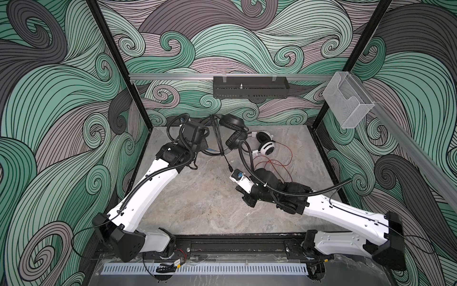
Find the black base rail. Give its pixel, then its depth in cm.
(295, 243), 76.2 cm
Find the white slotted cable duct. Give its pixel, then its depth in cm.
(126, 270), 70.2 cm
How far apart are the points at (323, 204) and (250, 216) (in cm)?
44.7
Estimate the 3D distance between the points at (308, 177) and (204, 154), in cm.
63.7
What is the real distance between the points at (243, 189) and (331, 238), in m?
0.33
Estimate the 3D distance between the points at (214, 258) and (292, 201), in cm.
47.4
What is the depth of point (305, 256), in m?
0.72
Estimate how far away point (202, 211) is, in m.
0.86
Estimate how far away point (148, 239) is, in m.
0.51
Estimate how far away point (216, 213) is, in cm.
85.4
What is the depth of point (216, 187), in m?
0.95
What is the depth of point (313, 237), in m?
0.65
